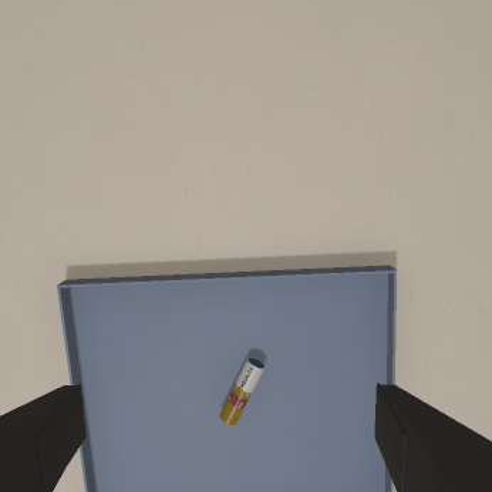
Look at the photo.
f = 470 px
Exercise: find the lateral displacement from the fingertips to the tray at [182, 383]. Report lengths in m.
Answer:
left: 0.068
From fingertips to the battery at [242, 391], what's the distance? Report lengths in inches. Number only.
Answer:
12.8
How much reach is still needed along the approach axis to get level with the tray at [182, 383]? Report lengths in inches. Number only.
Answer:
12.2
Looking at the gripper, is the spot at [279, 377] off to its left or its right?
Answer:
right
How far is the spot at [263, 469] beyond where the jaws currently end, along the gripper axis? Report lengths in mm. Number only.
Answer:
312
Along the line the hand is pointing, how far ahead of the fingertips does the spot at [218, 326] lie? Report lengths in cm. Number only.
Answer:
31.1
